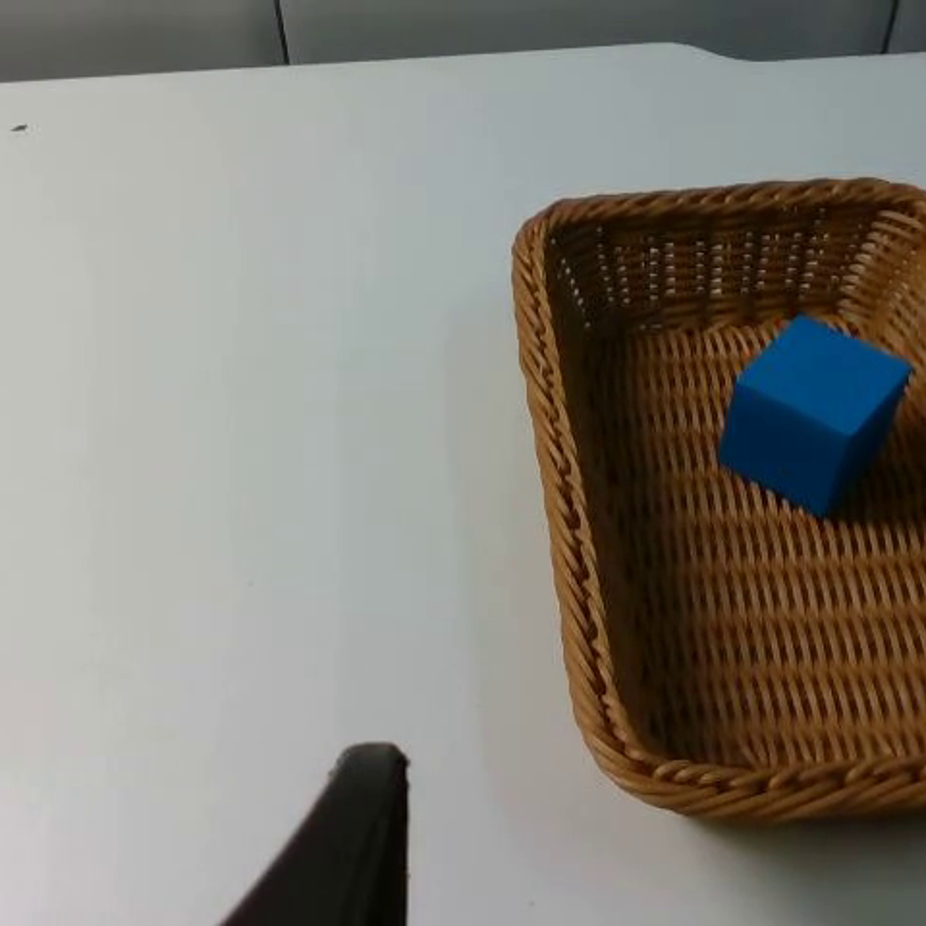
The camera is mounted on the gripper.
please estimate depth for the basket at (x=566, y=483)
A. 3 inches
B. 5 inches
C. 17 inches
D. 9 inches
C
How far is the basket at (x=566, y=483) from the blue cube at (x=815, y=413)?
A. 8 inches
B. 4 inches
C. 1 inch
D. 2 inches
B
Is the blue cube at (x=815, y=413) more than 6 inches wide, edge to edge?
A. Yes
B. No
B
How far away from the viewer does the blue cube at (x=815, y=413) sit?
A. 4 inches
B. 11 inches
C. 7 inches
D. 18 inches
D
